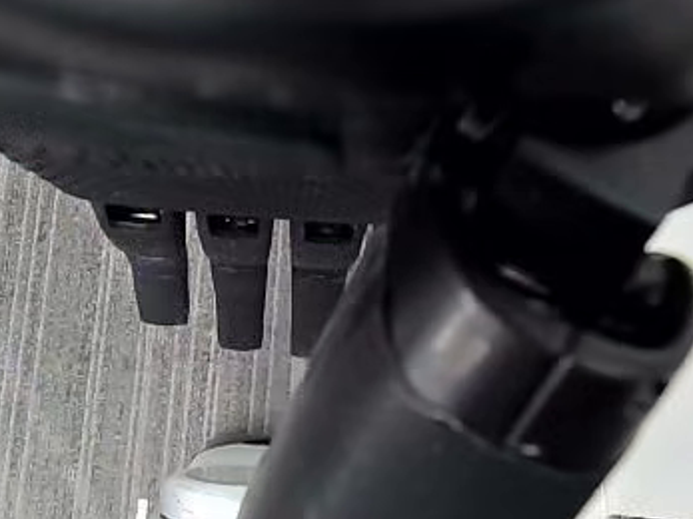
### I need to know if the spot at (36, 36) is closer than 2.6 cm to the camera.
No.

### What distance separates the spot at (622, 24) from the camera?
4.9 cm.

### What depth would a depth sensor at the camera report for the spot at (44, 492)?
56.8 cm.

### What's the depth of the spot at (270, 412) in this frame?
61.3 cm.

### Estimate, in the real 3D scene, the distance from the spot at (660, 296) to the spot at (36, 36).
5.5 cm.

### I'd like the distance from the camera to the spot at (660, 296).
5.4 cm.

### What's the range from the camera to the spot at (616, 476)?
52.3 cm.

